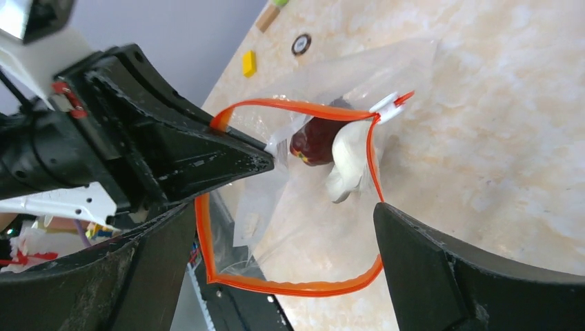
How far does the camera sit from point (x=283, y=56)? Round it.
roughly 0.52 m
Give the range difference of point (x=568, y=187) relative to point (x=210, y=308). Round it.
roughly -0.22 m
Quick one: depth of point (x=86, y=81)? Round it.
roughly 0.16 m
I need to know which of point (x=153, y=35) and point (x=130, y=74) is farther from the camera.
point (x=153, y=35)
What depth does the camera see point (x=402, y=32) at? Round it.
roughly 0.37 m
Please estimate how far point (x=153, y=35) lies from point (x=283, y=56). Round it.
roughly 0.28 m
